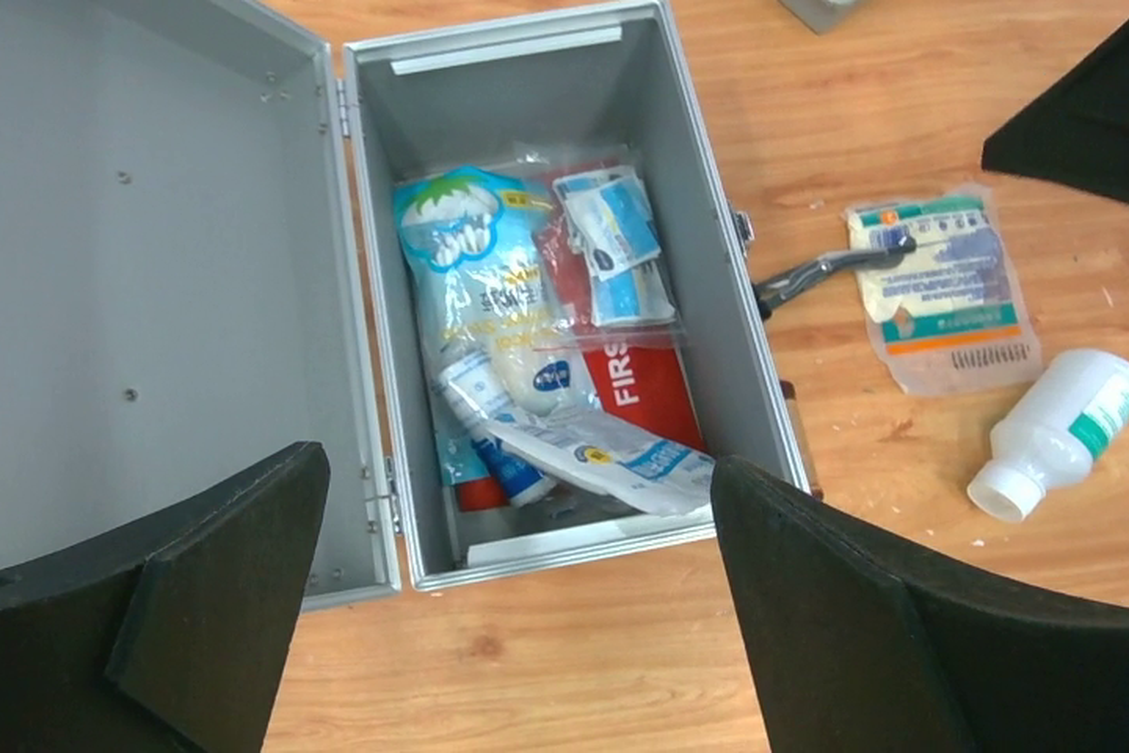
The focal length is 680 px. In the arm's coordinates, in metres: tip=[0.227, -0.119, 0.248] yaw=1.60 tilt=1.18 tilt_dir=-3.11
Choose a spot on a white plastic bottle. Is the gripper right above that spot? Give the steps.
White plastic bottle: at (1090, 392)
Going straight down, the gripper lands at: (522, 546)
Gap right in the image ≈ 0.294 m
Gap up in the image ≈ 0.078 m
Image right, in the arm's axes = (cos(yaw), sin(yaw)) = (cos(1.60), sin(1.60)) = (-0.029, 1.000)
Image up, in the arm's axes = (-sin(yaw), cos(yaw)) = (-1.000, -0.029)
Move = gap right × image right + gap up × image up = 0.294 × (-0.029, 1.000) + 0.078 × (-1.000, -0.029) = (-0.087, 0.292) m
Target = tip + move = (0.227, -0.119) + (-0.087, 0.292) = (0.140, 0.173) m
Length of the move = √((-0.087)² + 0.292²) = 0.305 m
Lined up (within 0.02 m)? 0.305 ≥ 0.02, so no
